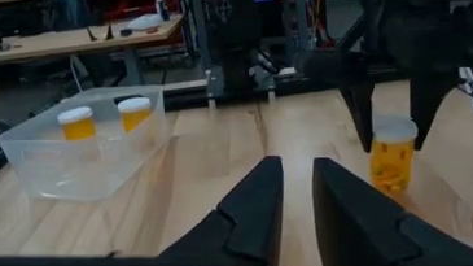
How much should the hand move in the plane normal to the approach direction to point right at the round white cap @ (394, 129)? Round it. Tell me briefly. Move 11 cm right and 10 cm down.
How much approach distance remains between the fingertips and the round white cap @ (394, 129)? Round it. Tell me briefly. 27 cm ahead.
